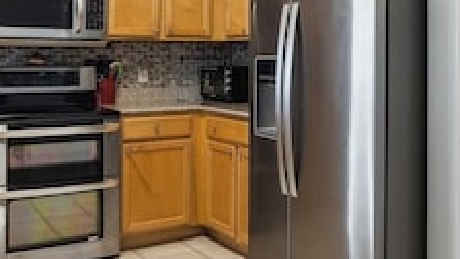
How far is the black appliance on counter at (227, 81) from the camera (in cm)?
459.8
